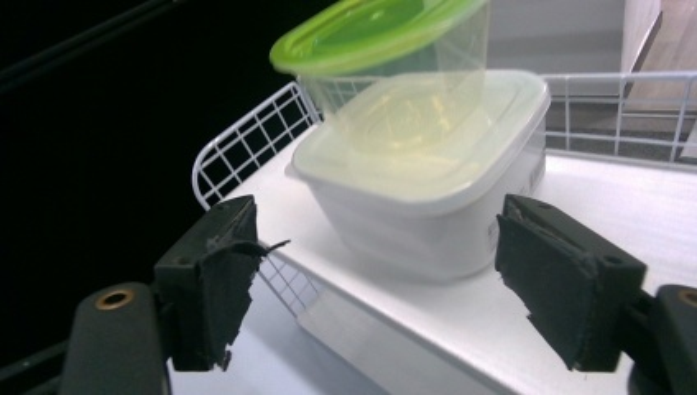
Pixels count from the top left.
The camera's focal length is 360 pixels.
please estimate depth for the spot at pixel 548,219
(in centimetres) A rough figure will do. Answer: 8 cm.
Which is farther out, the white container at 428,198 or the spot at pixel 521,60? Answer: The spot at pixel 521,60.
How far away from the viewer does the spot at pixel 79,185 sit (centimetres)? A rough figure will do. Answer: 95 cm.
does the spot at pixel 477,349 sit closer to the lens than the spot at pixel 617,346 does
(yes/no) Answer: No.
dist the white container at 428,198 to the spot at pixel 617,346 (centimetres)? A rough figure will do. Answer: 9 cm.
